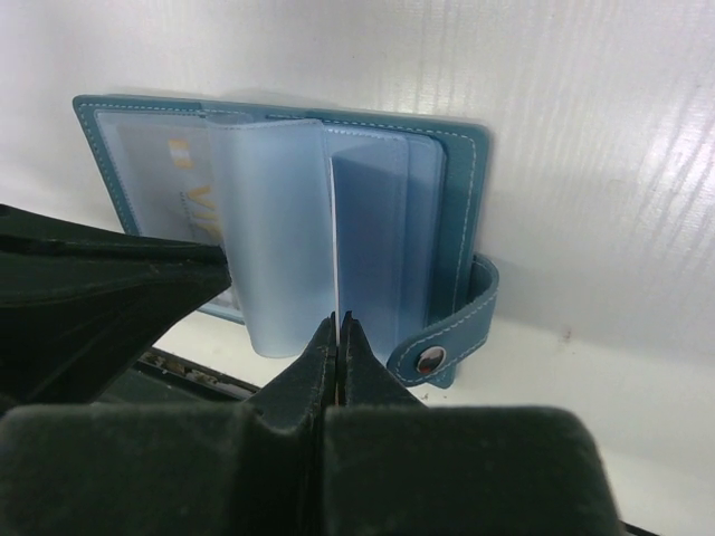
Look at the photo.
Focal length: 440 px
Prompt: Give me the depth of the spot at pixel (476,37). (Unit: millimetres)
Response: 114 millimetres from the camera.

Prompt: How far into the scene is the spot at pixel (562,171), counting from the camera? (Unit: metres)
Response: The depth is 0.122 metres.

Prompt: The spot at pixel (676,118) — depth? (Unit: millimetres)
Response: Approximately 106 millimetres.

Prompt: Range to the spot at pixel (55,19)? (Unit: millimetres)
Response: Around 167 millimetres.

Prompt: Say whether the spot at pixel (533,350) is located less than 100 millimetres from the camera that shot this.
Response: No

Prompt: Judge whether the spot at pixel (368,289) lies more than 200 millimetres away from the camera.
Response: No

